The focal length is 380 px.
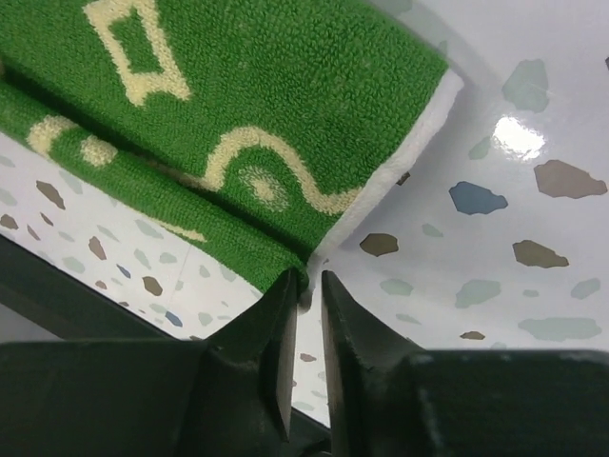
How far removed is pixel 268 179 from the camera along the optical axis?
0.442ft

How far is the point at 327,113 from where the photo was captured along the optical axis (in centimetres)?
11.2

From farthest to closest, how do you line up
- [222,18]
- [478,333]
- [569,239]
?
[478,333] > [569,239] > [222,18]

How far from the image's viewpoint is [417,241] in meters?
0.147

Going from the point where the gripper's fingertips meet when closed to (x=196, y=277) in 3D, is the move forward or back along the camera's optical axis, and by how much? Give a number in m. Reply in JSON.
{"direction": "forward", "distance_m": 0.065}

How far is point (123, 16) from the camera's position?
11.4 cm

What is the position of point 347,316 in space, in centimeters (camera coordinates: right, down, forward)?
(0.9, 2.1, 9.5)

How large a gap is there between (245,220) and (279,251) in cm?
1.9

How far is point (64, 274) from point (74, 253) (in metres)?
0.037

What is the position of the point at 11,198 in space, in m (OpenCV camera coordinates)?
(-0.185, -0.022, 0.228)

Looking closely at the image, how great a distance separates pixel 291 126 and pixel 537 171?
0.078 metres

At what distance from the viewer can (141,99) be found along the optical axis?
13.1cm

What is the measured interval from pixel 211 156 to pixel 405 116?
0.071 meters

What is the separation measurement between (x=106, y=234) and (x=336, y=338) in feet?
0.614

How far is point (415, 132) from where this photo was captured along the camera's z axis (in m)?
0.107

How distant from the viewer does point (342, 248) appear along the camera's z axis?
6.41 inches

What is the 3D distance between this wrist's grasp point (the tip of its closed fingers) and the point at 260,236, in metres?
0.026

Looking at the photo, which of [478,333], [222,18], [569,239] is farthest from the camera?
[478,333]

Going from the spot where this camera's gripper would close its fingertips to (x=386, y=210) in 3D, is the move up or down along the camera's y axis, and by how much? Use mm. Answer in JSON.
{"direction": "up", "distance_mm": 27}

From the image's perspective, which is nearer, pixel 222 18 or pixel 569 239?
pixel 222 18

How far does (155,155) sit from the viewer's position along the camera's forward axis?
147 mm

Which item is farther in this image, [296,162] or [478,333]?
[478,333]

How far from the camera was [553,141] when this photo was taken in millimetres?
108

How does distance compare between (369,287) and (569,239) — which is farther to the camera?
(369,287)

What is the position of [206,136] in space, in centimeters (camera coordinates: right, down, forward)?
(-3.8, -3.5, 13.2)

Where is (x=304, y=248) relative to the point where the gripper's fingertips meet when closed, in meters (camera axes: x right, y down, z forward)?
(-0.001, -0.012, 0.001)

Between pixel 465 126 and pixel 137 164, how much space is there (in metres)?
0.119
